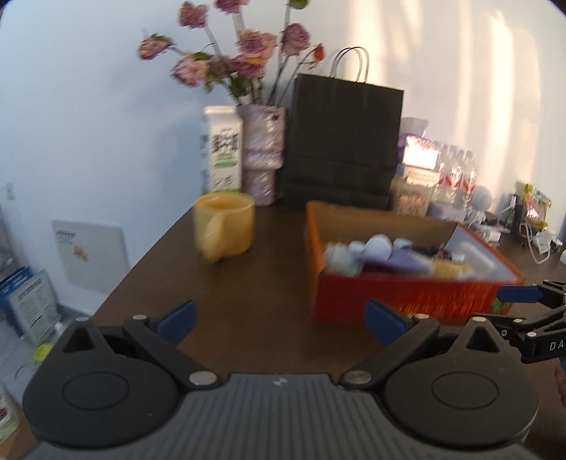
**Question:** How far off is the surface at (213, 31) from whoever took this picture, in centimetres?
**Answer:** 54.8 cm.

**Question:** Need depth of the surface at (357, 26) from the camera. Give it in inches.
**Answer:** 20.7 in.

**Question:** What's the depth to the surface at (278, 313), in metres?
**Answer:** 0.306 m.

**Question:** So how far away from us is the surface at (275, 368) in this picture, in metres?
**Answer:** 0.230 m.

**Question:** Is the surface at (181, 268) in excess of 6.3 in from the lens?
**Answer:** Yes.

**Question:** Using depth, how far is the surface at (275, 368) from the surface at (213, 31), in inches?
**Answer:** 30.7 in.

